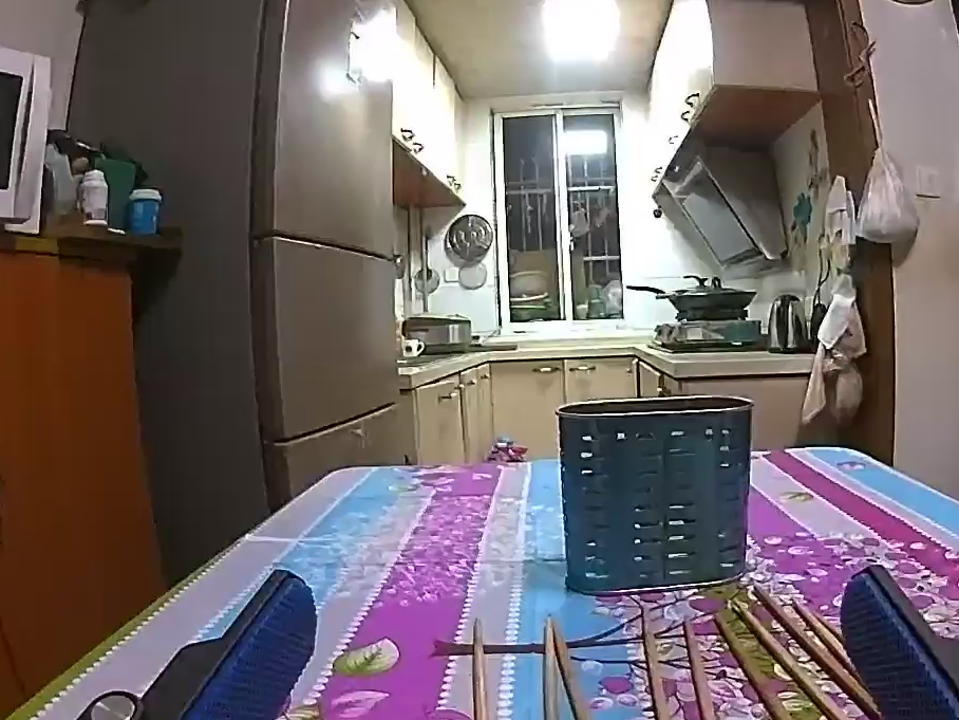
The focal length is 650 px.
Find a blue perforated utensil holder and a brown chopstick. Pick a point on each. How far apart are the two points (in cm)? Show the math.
Blue perforated utensil holder: pixel (650, 475), depth ≈ 46.9 cm
Brown chopstick: pixel (696, 666), depth ≈ 36.0 cm
Gap across the image ≈ 10.4 cm
Depth gap = 46.9 - 36.0 = 10.9 cm
Distance = √(gap across the image² + depth gap²) = √(10.4² + 10.9²) = 15.1 cm
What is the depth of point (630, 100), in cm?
374.6
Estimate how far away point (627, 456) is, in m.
0.47
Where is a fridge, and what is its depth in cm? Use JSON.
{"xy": [215, 45], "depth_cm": 97.3}
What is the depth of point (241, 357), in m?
1.01
